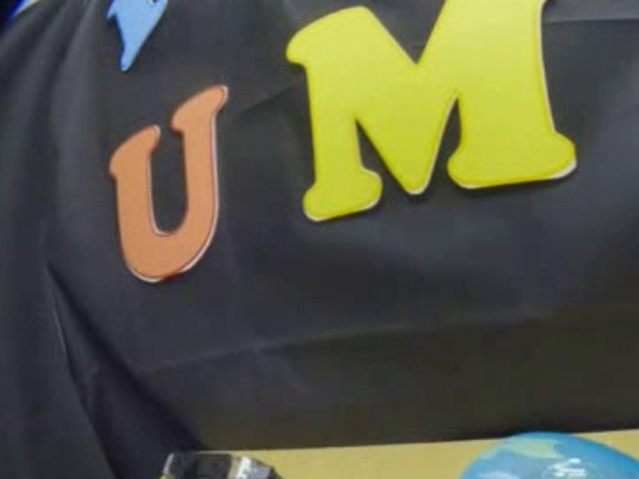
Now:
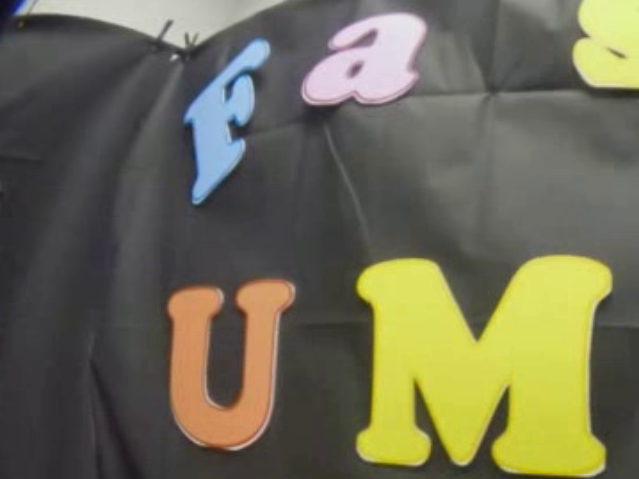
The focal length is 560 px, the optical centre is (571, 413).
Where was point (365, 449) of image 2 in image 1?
[314, 209]
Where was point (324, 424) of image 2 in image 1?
[270, 201]
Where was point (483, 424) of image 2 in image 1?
[434, 144]
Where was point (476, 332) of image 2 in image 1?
[414, 55]
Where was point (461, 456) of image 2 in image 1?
[416, 184]
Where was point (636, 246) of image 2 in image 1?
out of view
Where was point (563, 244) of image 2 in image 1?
out of view
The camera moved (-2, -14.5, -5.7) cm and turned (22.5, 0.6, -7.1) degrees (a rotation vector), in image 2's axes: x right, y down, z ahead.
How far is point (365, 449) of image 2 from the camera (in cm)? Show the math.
Match in image 1: (314, 209)
Lens distortion: too large to triangulate
Depth by eye ~ 79.7 cm
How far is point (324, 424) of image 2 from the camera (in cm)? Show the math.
Match in image 1: (270, 201)
Lens distortion: too large to triangulate
Depth by eye ~ 82.8 cm
